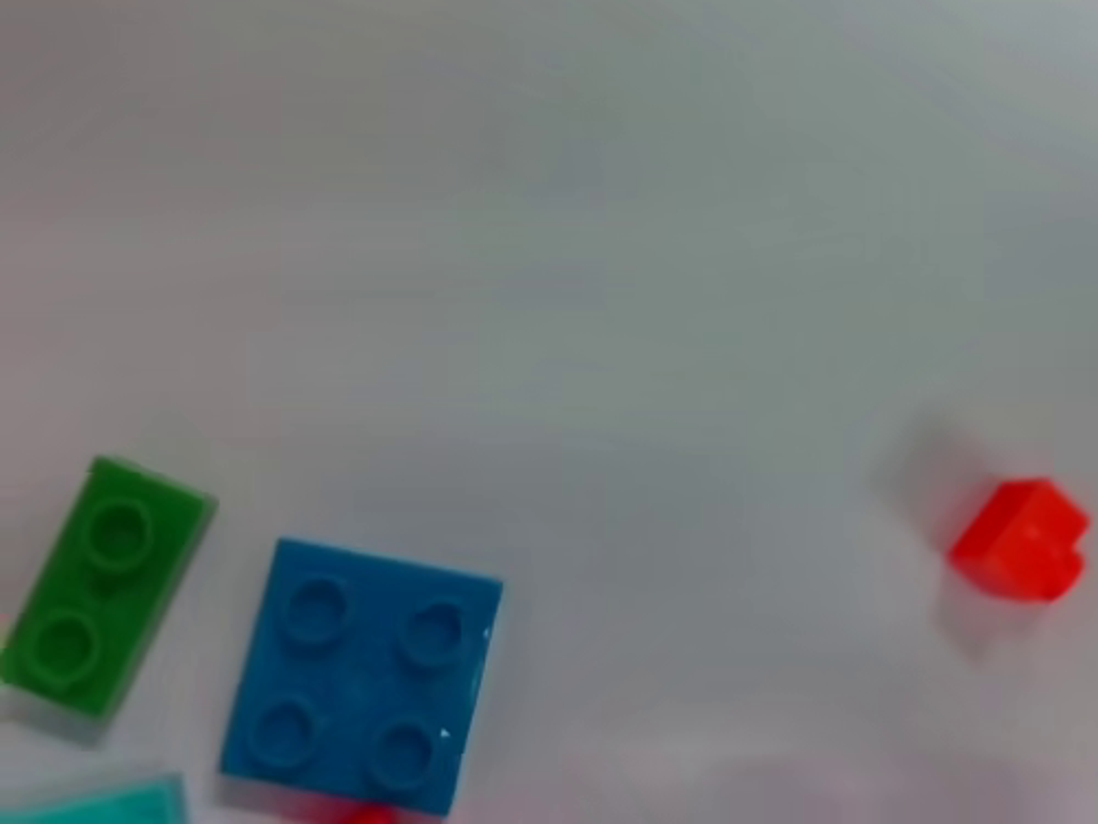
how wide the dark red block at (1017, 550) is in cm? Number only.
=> 1.7
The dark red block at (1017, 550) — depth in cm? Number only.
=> 19.3
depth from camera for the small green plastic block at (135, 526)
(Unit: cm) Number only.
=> 17.9
